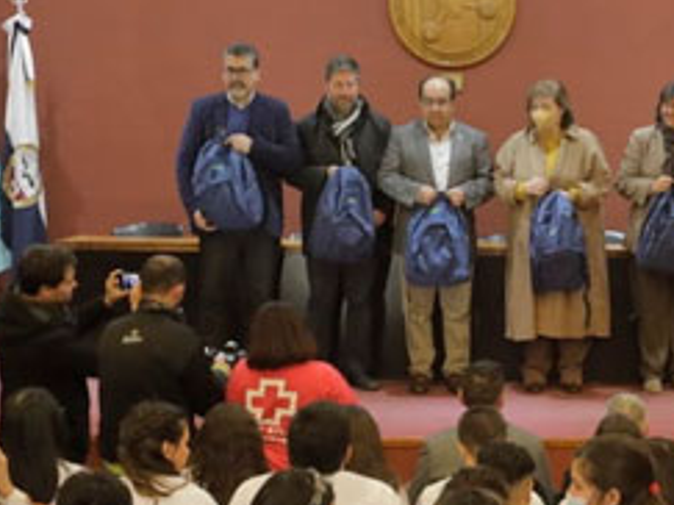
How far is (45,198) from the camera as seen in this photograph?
9.55 m

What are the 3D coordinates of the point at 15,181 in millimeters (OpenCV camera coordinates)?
(-1633, -362, 9171)

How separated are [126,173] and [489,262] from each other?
2392mm

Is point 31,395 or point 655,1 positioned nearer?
point 31,395

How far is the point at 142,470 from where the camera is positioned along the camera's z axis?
14.9 feet

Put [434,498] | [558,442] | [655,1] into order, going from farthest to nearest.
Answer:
[655,1] > [558,442] > [434,498]

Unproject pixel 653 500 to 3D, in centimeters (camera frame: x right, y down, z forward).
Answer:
(69, 55, 383)

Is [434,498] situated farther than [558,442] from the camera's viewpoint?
No

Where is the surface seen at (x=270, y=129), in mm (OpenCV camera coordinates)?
(-285, -534, 7663)

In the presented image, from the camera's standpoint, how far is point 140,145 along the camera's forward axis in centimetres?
949

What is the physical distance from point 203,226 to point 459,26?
2.27 meters

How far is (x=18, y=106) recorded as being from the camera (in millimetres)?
9158

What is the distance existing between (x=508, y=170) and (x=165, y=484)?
355 centimetres

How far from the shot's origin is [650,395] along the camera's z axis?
7.68 metres

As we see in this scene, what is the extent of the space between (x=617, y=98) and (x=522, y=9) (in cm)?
69

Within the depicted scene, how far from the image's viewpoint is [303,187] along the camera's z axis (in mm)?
7730

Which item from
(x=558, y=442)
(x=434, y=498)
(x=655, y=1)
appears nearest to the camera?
(x=434, y=498)

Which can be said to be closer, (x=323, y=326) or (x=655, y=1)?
(x=323, y=326)

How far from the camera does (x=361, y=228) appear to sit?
7551 mm

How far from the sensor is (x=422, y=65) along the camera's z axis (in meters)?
9.37

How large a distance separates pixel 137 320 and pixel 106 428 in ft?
1.29

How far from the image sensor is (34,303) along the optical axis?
226 inches

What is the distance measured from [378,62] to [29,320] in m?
4.00
